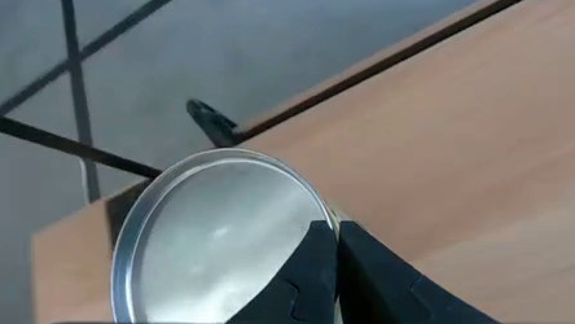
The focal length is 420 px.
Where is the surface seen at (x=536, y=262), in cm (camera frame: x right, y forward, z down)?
(12.1, 19.9, 4.9)

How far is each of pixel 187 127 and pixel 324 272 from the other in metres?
1.47

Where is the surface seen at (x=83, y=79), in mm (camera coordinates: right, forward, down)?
(-880, 1815, -355)

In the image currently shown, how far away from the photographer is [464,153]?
0.23m

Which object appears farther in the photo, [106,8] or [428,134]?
[106,8]

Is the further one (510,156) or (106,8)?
(106,8)

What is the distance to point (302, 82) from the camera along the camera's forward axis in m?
1.34

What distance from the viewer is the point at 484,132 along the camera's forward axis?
0.738 feet

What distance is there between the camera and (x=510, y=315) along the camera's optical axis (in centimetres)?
19.8

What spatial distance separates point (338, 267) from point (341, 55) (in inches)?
50.61

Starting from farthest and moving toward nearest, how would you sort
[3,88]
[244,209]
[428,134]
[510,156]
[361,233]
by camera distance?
1. [3,88]
2. [428,134]
3. [510,156]
4. [244,209]
5. [361,233]

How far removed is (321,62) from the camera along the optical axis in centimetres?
133.5

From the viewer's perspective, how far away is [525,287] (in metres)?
0.20

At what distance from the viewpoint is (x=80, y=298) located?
14.41 inches

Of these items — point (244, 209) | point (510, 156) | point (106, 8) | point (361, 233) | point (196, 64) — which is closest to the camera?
point (361, 233)

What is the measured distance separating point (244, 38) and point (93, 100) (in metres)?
0.72

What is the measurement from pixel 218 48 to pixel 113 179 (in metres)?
0.62

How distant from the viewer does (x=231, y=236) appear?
13.2 centimetres

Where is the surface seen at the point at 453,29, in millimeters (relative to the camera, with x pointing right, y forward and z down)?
(107, 268, -85)

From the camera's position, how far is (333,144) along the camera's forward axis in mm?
260

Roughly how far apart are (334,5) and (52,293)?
4.047ft

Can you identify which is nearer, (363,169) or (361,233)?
(361,233)

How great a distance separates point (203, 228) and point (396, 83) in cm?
16.6
